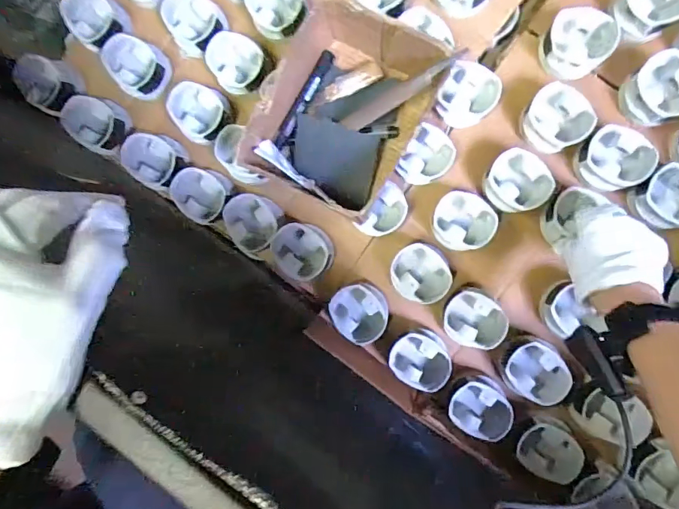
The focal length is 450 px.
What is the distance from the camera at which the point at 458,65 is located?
22.17 inches

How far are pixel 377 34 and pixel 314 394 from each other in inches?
16.59

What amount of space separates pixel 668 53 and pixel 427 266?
0.371 m

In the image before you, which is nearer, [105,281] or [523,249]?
[105,281]

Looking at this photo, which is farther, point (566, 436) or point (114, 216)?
point (566, 436)

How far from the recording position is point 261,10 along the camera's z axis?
602 mm

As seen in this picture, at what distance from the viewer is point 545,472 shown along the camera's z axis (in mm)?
555

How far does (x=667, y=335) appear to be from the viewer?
36.2cm

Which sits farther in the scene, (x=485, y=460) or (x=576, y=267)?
(x=485, y=460)

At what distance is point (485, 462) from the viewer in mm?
559

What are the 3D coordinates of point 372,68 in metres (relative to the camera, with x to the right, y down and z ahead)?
(0.040, -0.223, 0.539)

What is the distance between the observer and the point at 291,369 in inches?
21.24

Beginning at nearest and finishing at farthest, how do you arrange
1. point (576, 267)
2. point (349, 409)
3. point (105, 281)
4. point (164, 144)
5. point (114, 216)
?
point (105, 281), point (114, 216), point (576, 267), point (349, 409), point (164, 144)

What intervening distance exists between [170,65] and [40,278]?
52.3cm

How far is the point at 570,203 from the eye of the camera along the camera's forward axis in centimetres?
56.1

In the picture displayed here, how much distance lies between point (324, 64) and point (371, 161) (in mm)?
144

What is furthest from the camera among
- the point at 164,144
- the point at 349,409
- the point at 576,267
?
the point at 164,144

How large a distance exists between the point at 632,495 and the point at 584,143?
425 mm

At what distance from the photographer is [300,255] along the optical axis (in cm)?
61.5

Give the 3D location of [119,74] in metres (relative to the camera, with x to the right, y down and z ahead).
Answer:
(-0.303, -0.247, 0.613)

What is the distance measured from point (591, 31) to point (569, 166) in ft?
0.529

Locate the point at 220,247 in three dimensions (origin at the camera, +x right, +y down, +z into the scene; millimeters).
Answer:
(-174, -10, 654)

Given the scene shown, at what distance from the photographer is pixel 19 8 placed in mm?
892
